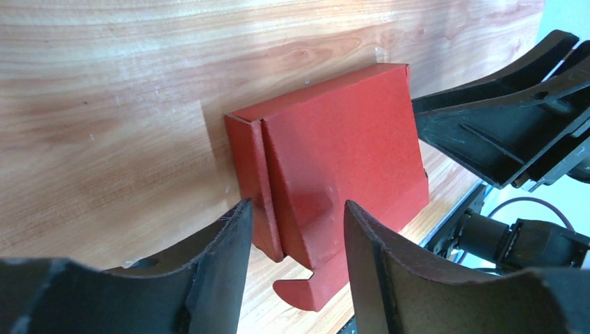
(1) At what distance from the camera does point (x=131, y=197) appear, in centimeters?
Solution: 12.4 cm
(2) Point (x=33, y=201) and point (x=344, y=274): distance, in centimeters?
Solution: 14.0 cm
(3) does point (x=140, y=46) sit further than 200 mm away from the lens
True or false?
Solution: false
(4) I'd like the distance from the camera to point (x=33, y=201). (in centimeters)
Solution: 10.1 cm
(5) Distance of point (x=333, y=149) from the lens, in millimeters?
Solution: 153 mm
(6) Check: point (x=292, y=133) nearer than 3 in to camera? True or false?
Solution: false
